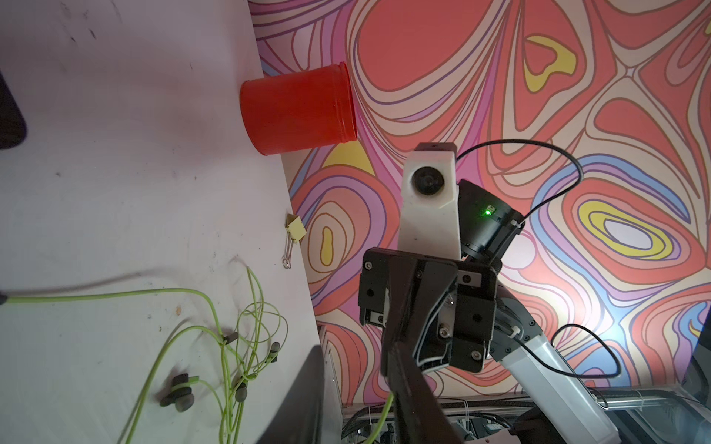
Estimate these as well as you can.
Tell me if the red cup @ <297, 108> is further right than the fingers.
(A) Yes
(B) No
B
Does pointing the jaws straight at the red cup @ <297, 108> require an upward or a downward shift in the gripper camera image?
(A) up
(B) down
A
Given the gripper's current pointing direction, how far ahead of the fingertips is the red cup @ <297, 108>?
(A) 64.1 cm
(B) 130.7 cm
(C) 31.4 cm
C
